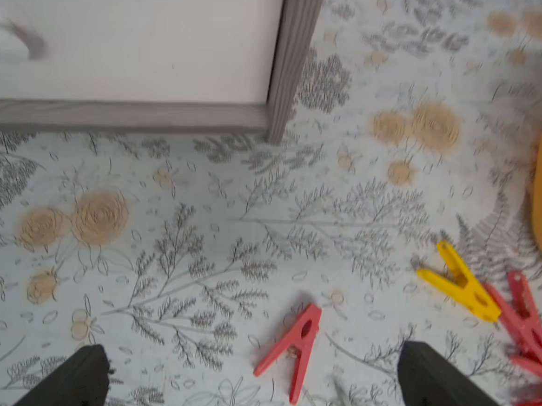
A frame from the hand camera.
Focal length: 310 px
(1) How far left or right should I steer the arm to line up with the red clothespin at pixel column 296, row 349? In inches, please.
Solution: The left/right gap between the gripper fingers and the red clothespin at pixel column 296, row 349 measures 1.3in to the right.
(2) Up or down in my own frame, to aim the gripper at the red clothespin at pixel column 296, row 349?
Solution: In the end effector's frame, pointing straight at the red clothespin at pixel column 296, row 349 requires the gripper to move down.
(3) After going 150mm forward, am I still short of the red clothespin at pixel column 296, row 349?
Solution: No.
